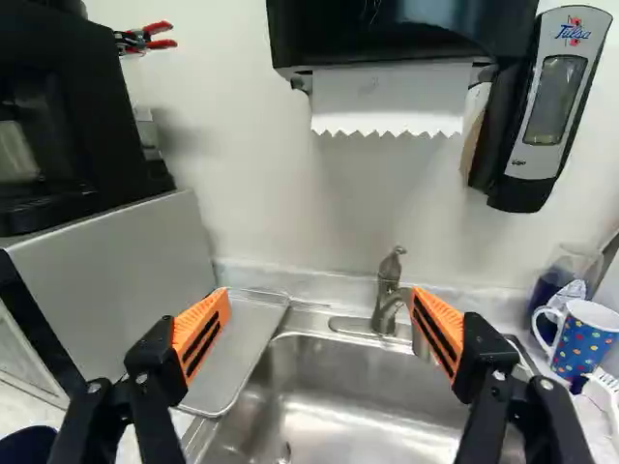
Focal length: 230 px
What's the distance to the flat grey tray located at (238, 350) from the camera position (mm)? 520 millimetres
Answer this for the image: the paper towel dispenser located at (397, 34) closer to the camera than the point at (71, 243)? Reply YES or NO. YES
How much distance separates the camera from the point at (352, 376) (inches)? 22.2 inches
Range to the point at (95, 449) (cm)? 8.3 centimetres
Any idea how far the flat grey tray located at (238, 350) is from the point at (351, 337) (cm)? 26.2 centimetres
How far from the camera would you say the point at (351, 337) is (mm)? 552 millimetres
